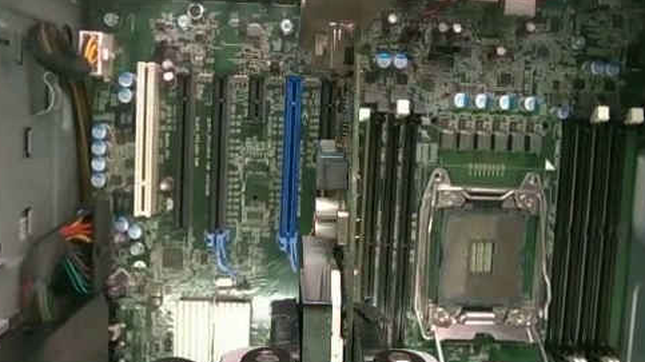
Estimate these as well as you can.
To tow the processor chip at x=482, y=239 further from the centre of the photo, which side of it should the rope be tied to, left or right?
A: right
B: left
A
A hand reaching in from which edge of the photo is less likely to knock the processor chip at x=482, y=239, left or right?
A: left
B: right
A
